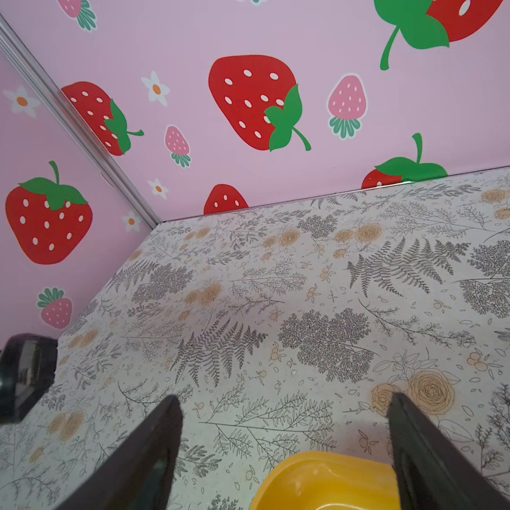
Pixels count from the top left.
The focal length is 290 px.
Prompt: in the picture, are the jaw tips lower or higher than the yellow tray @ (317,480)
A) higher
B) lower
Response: A

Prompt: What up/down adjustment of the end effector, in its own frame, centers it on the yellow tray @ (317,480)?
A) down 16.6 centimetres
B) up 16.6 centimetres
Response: A

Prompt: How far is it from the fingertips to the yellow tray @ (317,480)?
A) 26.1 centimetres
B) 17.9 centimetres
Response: B

